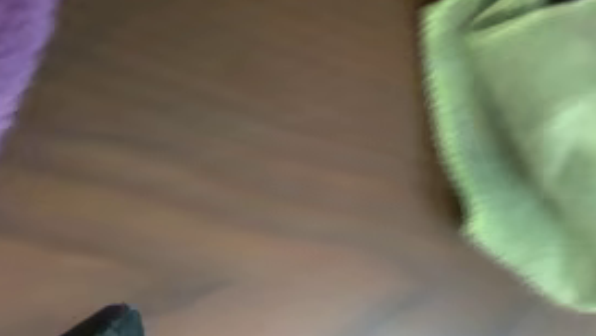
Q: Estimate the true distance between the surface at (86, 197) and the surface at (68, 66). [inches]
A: 1.1 in
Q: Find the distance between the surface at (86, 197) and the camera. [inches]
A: 6.2 in
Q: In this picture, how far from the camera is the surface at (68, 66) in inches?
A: 5.9 in
